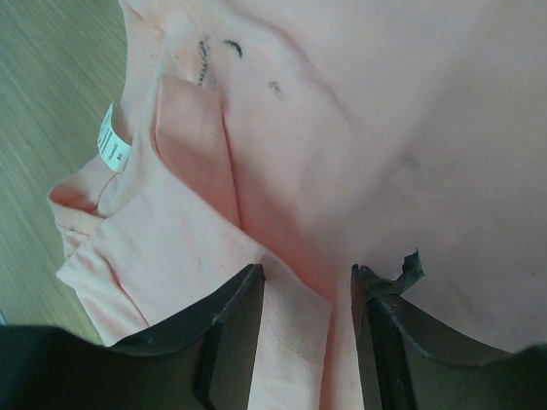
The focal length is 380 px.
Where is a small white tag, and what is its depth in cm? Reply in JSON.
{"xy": [113, 148], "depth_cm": 22.6}
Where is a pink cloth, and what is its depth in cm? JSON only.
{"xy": [316, 133], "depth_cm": 15.3}
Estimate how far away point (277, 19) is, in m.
0.155
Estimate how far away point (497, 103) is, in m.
0.114
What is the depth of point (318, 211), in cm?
15.8
